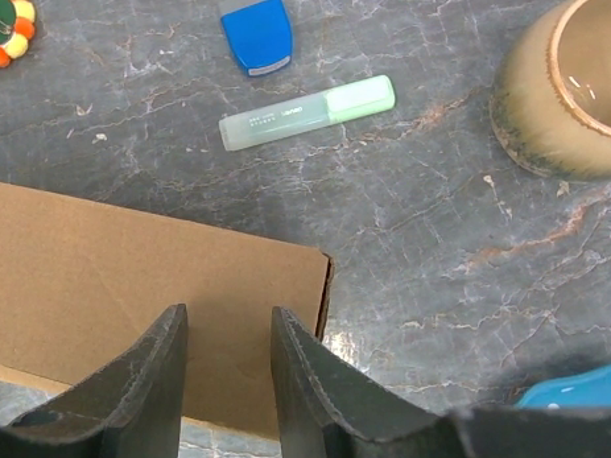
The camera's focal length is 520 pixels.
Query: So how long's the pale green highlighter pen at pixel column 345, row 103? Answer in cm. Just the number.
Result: 12
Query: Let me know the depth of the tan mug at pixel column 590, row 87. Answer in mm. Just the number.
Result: 323
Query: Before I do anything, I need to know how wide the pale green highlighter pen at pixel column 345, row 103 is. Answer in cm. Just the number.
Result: 2
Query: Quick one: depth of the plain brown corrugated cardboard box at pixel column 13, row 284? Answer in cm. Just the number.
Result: 15
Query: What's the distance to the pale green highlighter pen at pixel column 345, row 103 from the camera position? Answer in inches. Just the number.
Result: 13
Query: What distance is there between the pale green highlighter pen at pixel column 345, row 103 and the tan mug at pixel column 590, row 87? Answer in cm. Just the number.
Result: 15
